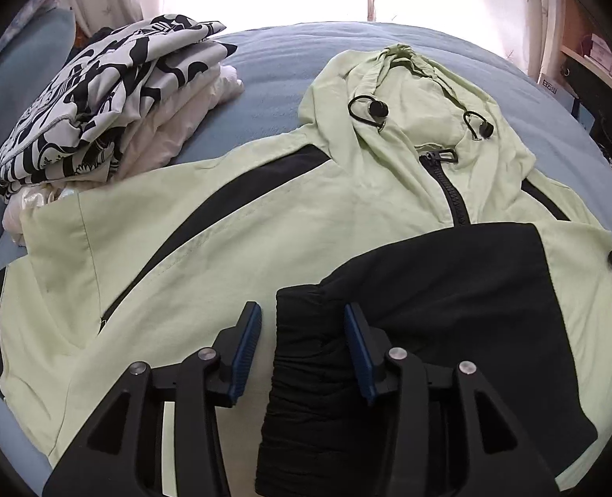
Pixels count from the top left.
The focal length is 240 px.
Question: The spot at column 379, row 58 — depth (millimetres)?
Answer: Depth: 270 mm.

Question: The spot at column 403, row 136 — depth (millimetres)?
Answer: Depth: 176 mm.

Question: The spot at column 478, row 392 — depth (millimetres)?
Answer: Depth: 53 mm.

Question: The spot at column 266, row 58 — depth (millimetres)?
Answer: Depth: 347 mm.

Question: The spot at column 283, row 53 — depth (millimetres)?
Answer: Depth: 357 mm.

Question: The spot at column 102, row 262 — depth (millimetres)?
Answer: Depth: 142 mm.

Question: distance camera the spot at column 390, row 397
[millimetres]
Answer: The depth is 63 mm.

Question: Give an estimate of the distance between the spot at column 266, row 58 and the spot at column 403, row 136. [millimetres]
Answer: That's roughly 345 mm.

